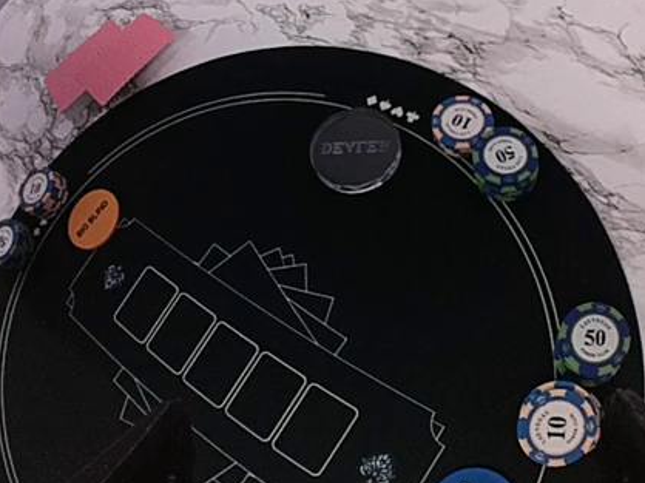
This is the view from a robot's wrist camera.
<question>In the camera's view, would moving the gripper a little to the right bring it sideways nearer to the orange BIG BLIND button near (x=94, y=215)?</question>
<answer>no</answer>
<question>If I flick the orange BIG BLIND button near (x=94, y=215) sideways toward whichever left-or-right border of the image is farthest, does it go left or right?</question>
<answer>right</answer>
